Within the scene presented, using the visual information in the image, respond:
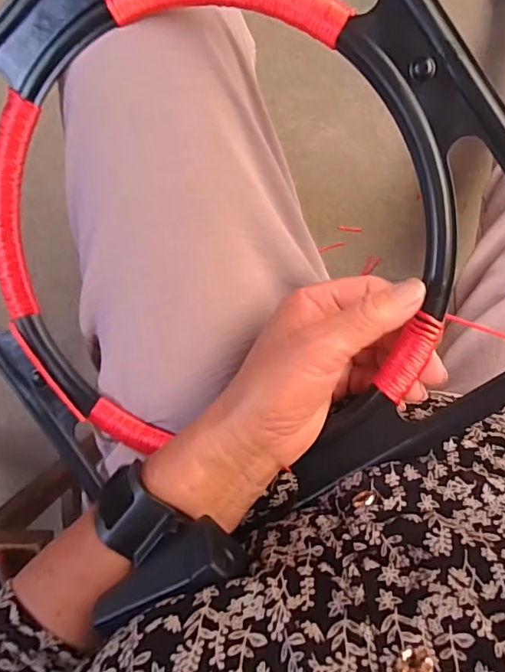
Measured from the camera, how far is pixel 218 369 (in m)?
0.314

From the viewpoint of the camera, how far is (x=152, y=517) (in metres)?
0.267

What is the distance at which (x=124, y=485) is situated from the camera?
0.895ft

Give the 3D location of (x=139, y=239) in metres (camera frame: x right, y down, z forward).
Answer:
(-0.058, -0.054, 0.291)

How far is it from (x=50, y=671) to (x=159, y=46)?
327 millimetres

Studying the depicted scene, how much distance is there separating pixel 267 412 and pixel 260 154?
0.165 metres

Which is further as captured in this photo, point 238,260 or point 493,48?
point 493,48

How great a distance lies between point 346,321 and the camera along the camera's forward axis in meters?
0.239

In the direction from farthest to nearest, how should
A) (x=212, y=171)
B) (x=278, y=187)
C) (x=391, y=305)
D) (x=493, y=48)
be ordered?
(x=493, y=48)
(x=278, y=187)
(x=212, y=171)
(x=391, y=305)

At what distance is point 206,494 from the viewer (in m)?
0.266

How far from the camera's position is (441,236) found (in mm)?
247

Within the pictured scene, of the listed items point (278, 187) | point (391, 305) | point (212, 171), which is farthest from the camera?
point (278, 187)

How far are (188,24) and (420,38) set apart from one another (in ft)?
0.424

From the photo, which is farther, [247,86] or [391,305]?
[247,86]

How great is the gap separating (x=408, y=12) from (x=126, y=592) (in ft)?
0.995

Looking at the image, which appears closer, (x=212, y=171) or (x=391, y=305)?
(x=391, y=305)

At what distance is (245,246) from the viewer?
311mm

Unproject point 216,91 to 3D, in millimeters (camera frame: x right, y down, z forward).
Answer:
(-16, -139, 292)

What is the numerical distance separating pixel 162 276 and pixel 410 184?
1.979ft

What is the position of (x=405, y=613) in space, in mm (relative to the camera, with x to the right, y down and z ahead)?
(61, 107, 186)

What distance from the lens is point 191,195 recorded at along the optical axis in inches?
11.57

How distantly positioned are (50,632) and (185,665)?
0.114m

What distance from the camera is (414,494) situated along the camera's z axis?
0.799 ft
